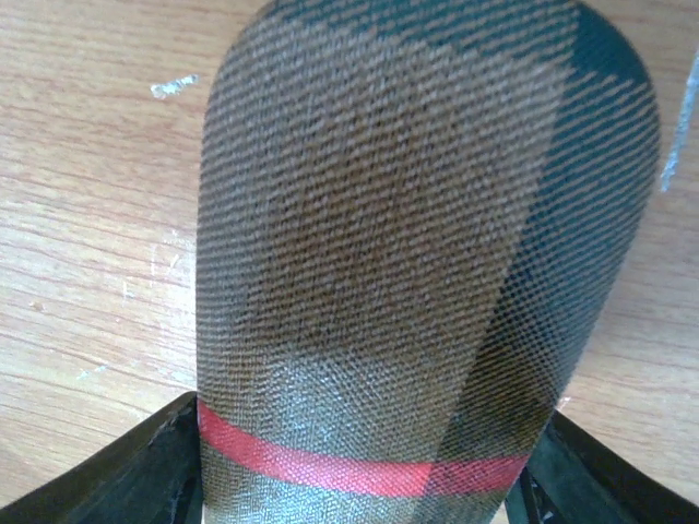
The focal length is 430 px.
Query: How far is point (197, 133) to the case seen at (415, 218)? (in inches) Tell me briefly.
Result: approx 2.2 inches
Query: Which of these is closer to the viewer: point (95, 132) or the case seen at (415, 218)? Tell me briefly.
Result: Looks like the case seen at (415, 218).
Query: How far does point (50, 155) lie from the point of view of this shot? (in inches) Tell me briefly.
Result: Approximately 3.8 inches.
Query: Please tell me whether point (33, 257) or point (265, 336) is farther from the camera. Tell me briefly.
Result: Probably point (33, 257).
Query: how far away is point (232, 484) from point (163, 497)
(in inches) Tell me briefly.
Result: That's roughly 0.6 inches.
Query: How far from the camera would you say point (163, 497) is? (in inches) Tell me briefly.
Result: Its depth is about 2.4 inches.
